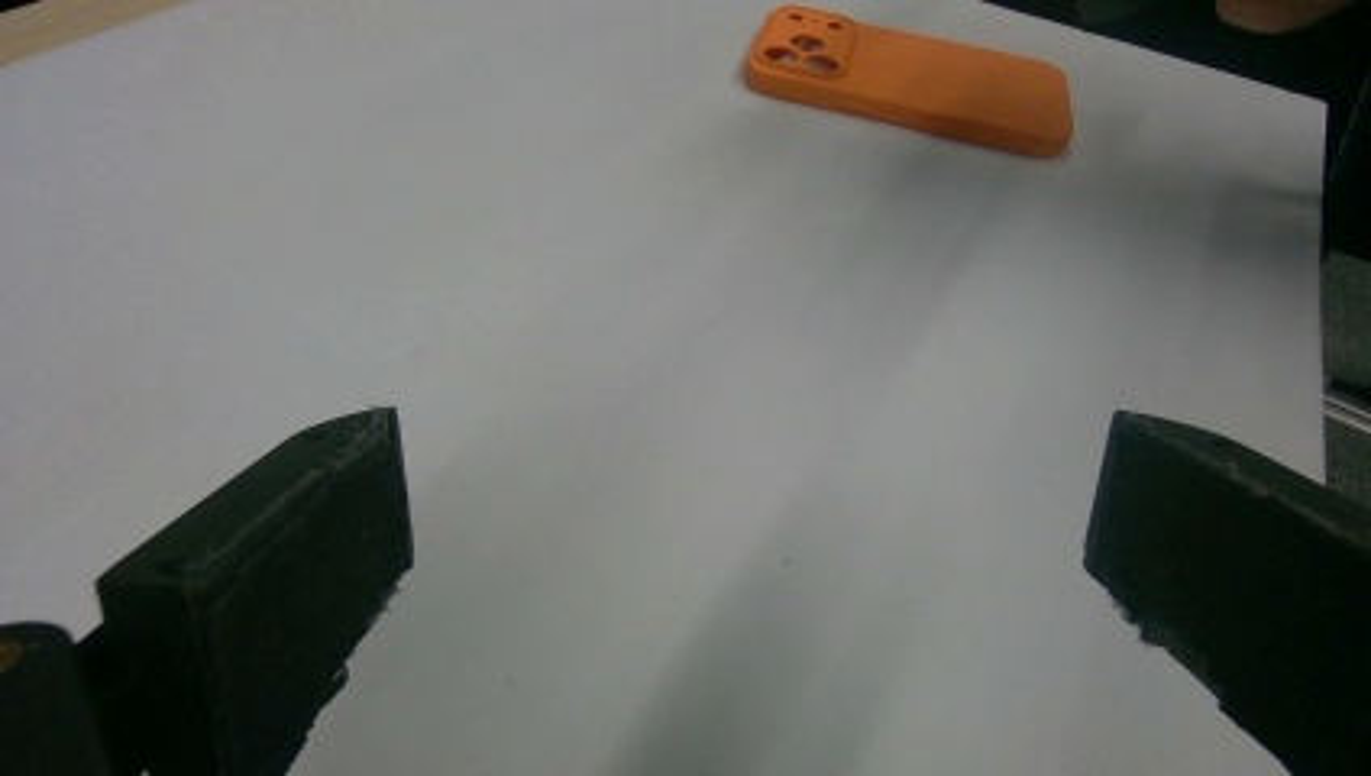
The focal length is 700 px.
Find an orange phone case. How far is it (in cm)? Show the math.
Location: (903, 79)
Edge pixels: (751, 43), (1072, 117)
Size in the image = √((1072 - 751)² + (117 - 43)²) = 329 px
Real size ≈ 15.4 cm
Depth = focal length × real size / size in the image = 700 × 15.4 / 329 = 32.8 cm
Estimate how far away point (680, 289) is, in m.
0.24
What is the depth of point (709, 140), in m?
0.30
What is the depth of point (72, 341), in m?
0.21
